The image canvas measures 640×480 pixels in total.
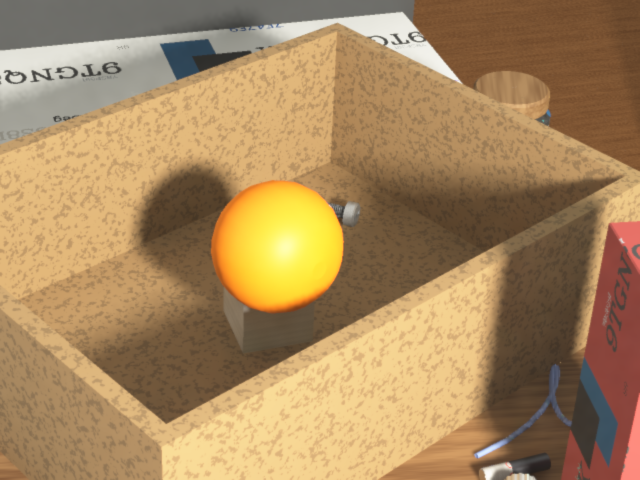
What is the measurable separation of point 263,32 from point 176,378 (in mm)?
532

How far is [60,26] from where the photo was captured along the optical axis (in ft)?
4.224

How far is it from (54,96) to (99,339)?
14.07 inches

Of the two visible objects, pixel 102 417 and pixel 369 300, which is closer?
pixel 102 417

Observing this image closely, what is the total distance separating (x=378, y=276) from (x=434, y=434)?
17.6 cm

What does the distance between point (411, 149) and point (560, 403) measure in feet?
0.823

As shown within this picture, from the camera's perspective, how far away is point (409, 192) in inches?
42.14

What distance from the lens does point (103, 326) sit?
937 millimetres

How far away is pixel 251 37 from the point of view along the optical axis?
132.7 centimetres

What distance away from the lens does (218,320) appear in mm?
947

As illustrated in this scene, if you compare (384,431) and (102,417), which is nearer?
(102,417)

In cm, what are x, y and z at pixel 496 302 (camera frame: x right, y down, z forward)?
(10.7, 3.8, 83.3)

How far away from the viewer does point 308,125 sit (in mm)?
1092

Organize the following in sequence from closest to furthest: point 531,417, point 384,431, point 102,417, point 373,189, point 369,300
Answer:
point 102,417 < point 384,431 < point 531,417 < point 369,300 < point 373,189

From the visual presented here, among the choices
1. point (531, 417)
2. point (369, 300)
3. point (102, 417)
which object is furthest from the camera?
point (369, 300)

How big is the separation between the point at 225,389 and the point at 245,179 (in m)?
0.231

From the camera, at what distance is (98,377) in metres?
0.711

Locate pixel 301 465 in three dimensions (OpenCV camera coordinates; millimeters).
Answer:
(-10, 125, 763)

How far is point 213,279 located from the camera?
98.7 cm

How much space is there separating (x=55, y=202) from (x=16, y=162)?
0.163 ft

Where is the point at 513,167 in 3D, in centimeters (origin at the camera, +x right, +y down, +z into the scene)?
(13.7, -5.1, 97.5)

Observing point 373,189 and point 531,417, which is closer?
point 531,417

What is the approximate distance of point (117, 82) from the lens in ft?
4.067
